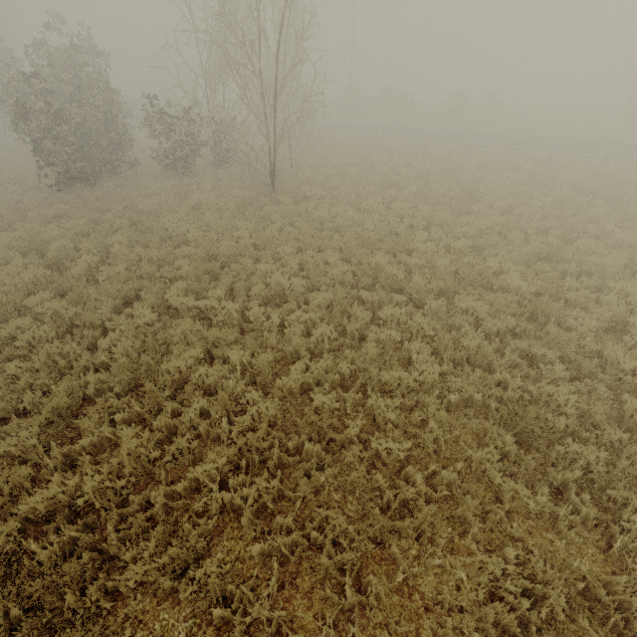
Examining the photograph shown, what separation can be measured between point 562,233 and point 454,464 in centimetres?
913

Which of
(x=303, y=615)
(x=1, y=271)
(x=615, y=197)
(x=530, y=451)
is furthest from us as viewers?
(x=615, y=197)

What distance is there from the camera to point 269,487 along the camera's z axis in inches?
168

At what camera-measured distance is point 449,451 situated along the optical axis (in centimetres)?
493

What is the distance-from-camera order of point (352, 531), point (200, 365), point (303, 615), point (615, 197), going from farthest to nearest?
point (615, 197) → point (200, 365) → point (352, 531) → point (303, 615)

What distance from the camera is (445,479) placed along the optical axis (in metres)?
4.43

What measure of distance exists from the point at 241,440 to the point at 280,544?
4.52ft

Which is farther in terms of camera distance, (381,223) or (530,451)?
(381,223)

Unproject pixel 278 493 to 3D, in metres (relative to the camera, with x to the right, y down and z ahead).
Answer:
(-0.57, 2.46, 4.48)

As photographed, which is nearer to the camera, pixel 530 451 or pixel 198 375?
pixel 530 451

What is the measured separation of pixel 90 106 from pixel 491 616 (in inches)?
916

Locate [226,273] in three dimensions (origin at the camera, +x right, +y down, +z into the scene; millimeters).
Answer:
(-2681, -1319, 9273)

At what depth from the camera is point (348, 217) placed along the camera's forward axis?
12.3 m

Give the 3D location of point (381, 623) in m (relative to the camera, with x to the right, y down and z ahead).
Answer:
(0.68, 3.26, 3.41)

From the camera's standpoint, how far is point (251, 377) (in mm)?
6094

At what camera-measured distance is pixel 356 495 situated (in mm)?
4027

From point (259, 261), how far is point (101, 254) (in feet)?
17.5

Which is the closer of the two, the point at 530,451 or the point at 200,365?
the point at 530,451

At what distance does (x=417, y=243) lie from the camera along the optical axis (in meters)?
10.1

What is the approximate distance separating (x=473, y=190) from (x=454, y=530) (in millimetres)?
13837

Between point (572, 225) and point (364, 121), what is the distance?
3264 cm

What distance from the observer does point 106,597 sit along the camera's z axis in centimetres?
356

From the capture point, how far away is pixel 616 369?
19.8 feet
